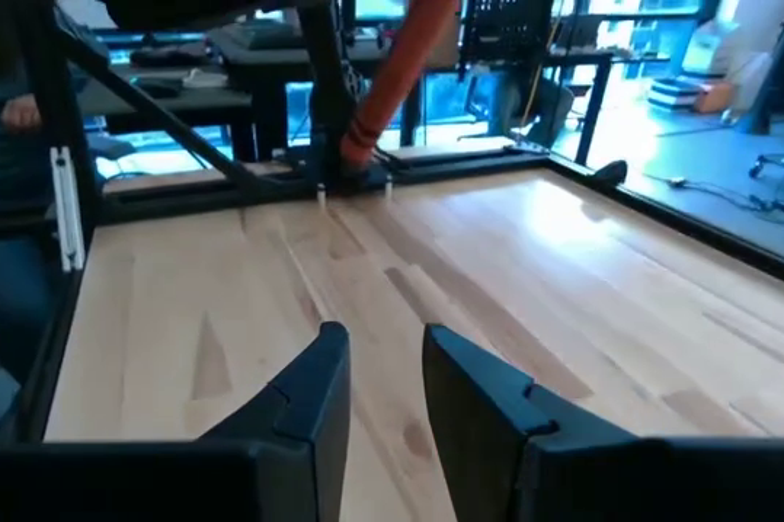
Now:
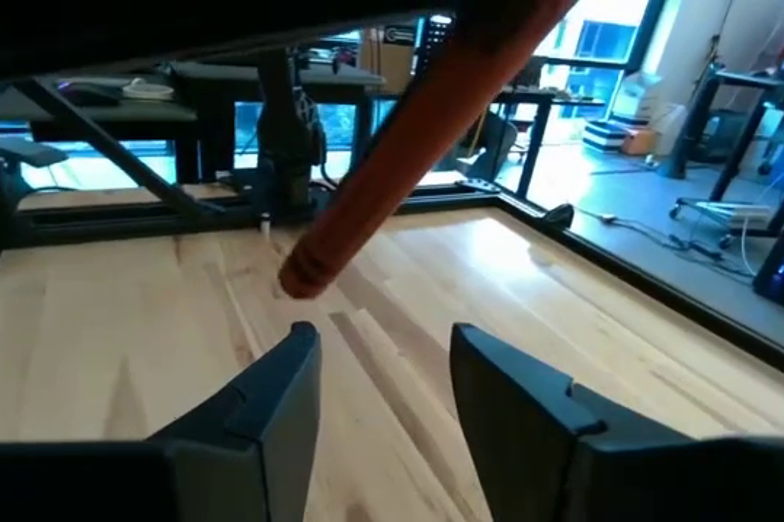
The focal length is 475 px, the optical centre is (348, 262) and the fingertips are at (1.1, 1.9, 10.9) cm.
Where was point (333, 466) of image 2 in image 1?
[390, 393]
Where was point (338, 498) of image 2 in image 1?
[398, 417]
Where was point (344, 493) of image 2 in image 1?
[403, 414]
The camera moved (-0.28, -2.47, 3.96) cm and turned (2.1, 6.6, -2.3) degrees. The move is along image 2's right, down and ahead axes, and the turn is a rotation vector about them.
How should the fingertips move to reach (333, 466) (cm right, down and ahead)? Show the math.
Same point in image 1: (390, 393)
Lens distortion: small
Without the rotation = (390, 393) rotated by (-2.1, -6.6, 2.3) degrees = (330, 412)
Disparity in y = 412 - 466 = -54 px
Pixels from centre = 412 - 262 = 150 px
Depth = (focal length * move down - pixels from centre * move ahead) / disparity = (475 * (-2.47) - 150 * 3.96) / (-54) = (-1173.25 - 594) / (-54) = -1767.25 / (-54) = 32.7 cm
Right of the camera = (x - centre x) * depth / focal length = (333 - 348) * 32.7 / 475 = -1.0 cm
Down from the camera = (y - centre y) * depth / focal length = (466 - 262) * 32.7 / 475 = 14.0 cm
From the fingertips = (right, down, depth) - fingertips = (-1.0, 14.0, 32.7) - (1.1, 1.9, 10.9) = (-2.1, 12.1, 21.8) cm
Between the fingers? no
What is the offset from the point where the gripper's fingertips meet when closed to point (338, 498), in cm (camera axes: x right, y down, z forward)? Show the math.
Same point in image 1: (398, 417)
Lens distortion: small
Without the rotation = (398, 417) rotated by (-2.1, -6.6, 2.3) degrees = (337, 437)
Disparity in y = 437 - 498 = -61 px
Pixels from centre = 437 - 262 = 175 px
Depth = (focal length * move down - pixels from centre * move ahead) / disparity = (475 * (-2.47) - 175 * 3.96) / (-61) = (-1173.25 - 693) / (-61) = -1866.25 / (-61) = 30.6 cm
Right of the camera: about -0.7 cm
Down from the camera: about 15.4 cm
From the fingertips = (right, down, depth) - fingertips = (-0.7, 15.4, 30.6) - (1.1, 1.9, 10.9) = (-1.8, 13.5, 19.7) cm
Between the fingers? no
